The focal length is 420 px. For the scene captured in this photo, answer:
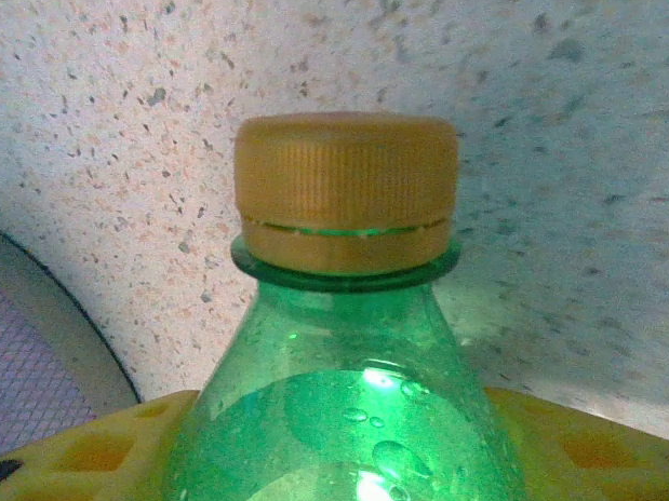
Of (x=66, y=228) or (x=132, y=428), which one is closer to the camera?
(x=132, y=428)

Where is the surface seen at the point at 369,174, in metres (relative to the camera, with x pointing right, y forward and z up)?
(0.005, 0.060, 0.011)

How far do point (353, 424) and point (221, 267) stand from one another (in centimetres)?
7.7

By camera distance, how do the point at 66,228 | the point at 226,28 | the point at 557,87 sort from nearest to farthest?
the point at 557,87
the point at 226,28
the point at 66,228

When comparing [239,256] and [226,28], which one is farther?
[226,28]

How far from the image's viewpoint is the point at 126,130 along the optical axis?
0.13 metres

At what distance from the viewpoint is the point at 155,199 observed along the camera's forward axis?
0.13m

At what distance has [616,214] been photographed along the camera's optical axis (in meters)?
0.08

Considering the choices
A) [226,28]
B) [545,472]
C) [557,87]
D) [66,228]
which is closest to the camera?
[545,472]

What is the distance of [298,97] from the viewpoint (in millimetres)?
102

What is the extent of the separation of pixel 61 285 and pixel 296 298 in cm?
13.9

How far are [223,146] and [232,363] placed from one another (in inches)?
2.57

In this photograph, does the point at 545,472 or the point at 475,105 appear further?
the point at 475,105

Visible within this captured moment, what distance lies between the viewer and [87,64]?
12.5 centimetres

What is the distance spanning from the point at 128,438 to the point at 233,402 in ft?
0.07

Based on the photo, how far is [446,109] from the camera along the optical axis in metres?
0.09

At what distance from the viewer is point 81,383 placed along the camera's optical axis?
0.15 m

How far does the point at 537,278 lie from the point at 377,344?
4.6 cm

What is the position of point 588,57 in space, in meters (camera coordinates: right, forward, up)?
(0.047, 0.077, 0.036)

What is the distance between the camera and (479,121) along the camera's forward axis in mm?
88

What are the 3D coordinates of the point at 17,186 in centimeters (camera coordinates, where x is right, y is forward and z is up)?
(-11.6, 15.5, 2.4)

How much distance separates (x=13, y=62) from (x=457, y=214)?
0.15 metres

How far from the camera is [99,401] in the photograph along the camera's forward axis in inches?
5.98
